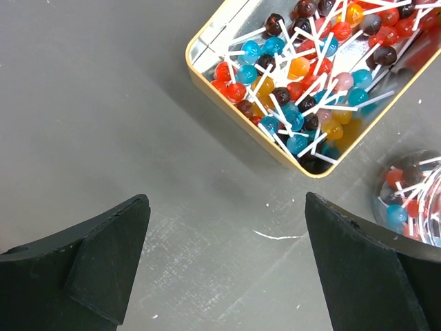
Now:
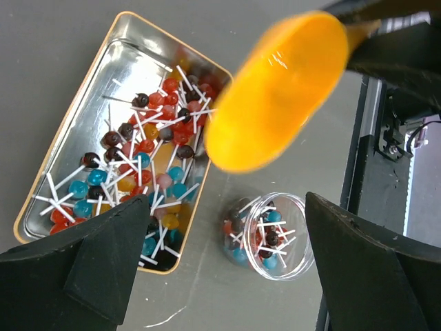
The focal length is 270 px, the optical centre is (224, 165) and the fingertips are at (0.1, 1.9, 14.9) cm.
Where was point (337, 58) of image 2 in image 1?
out of view
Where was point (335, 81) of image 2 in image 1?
out of view
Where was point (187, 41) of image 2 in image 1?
out of view
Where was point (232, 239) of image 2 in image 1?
[395, 191]
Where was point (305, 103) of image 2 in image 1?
out of view
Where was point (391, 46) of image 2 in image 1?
out of view
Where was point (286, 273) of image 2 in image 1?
out of view
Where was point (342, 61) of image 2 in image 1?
out of view
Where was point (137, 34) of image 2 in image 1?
out of view
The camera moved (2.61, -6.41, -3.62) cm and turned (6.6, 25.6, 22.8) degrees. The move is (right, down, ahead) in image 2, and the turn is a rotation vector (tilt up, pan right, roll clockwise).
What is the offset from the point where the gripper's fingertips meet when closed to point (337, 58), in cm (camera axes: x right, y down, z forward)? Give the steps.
Match in image 1: out of view, so can't triangulate
Estimated depth ≈ 17.5 cm
Right of the camera = (x − centre x) × depth / focal length = (337 − 224) × 17.5 / 270 = 7.3 cm
Down from the camera = (y − centre y) × depth / focal length = (58 − 165) × 17.5 / 270 = -6.9 cm
Offset = (right, down, depth) − fingertips = (7.3, -6.9, 17.5) − (0.1, 1.9, 14.9) = (7.2, -8.8, 2.6) cm
Between the fingers? no
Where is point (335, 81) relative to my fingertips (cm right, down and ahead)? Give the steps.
Match in image 1: out of view, so can't triangulate
Estimated depth ≈ 18.0 cm
Right of the camera = (x − centre x) × depth / focal length = (335 − 224) × 18.0 / 270 = 7.4 cm
Down from the camera = (y − centre y) × depth / focal length = (81 − 165) × 18.0 / 270 = -5.6 cm
Offset = (right, down, depth) − fingertips = (7.4, -5.6, 18.0) − (0.1, 1.9, 14.9) = (7.3, -7.5, 3.1) cm
Between the fingers? no
